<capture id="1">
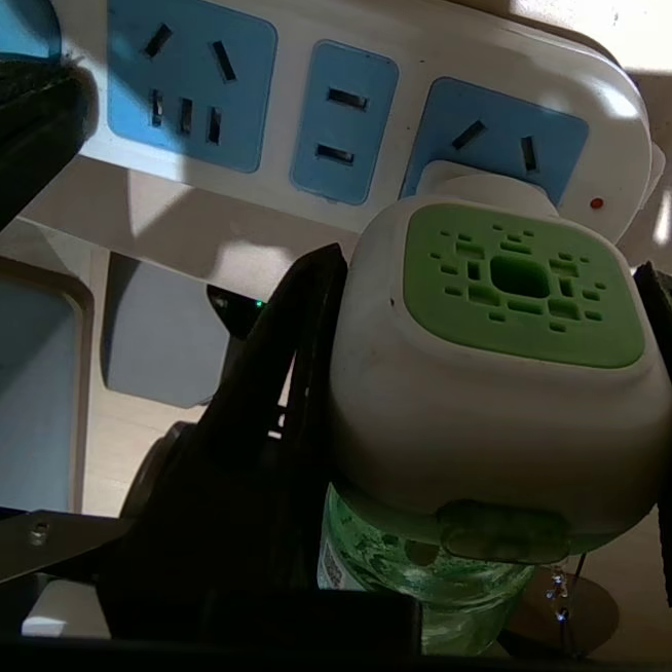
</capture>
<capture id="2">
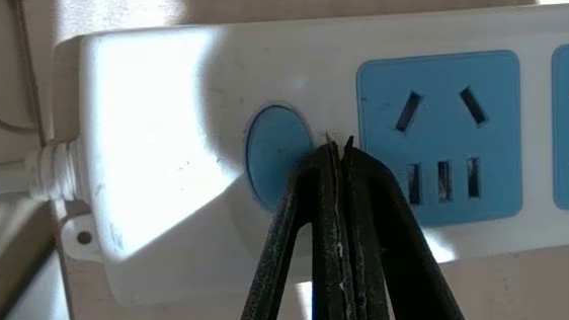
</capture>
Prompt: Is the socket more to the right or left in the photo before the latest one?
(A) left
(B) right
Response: A

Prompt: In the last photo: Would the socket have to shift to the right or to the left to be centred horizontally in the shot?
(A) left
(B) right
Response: A

